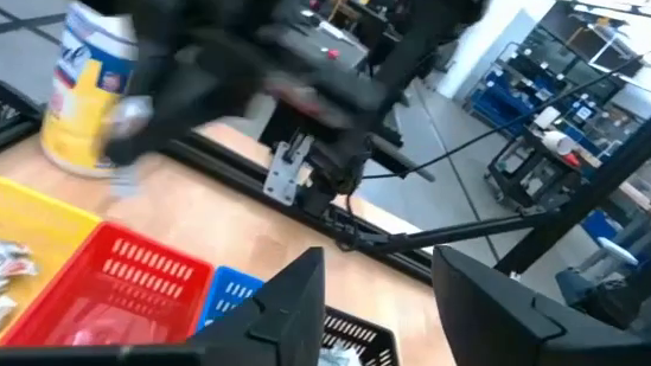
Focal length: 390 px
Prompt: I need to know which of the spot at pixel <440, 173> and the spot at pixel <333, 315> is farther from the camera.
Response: The spot at pixel <440, 173>.

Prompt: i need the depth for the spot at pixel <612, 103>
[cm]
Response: 472.9 cm.

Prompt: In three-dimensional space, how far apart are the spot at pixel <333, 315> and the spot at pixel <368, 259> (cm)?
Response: 21.6 cm.

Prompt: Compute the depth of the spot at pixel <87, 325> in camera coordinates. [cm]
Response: 33.5 cm.

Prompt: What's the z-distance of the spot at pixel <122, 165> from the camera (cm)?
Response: 17.4 cm.

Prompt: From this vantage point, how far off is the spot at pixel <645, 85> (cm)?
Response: 455.2 cm.

